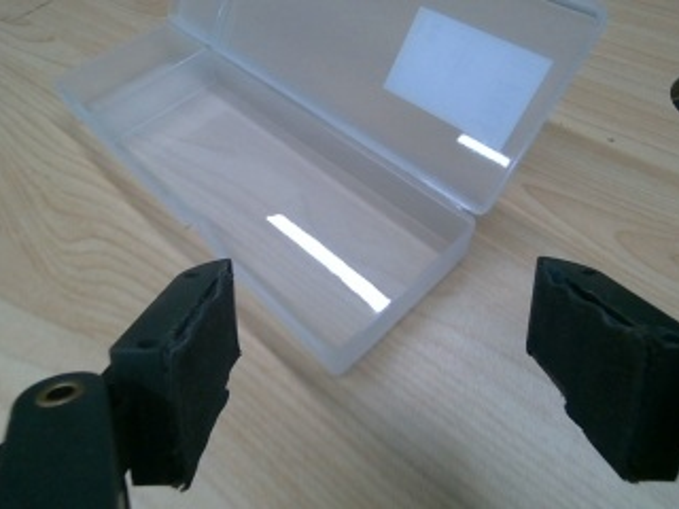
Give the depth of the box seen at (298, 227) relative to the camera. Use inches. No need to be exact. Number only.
8
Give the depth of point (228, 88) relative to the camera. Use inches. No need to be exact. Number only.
10
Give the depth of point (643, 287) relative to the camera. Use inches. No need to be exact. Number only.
6
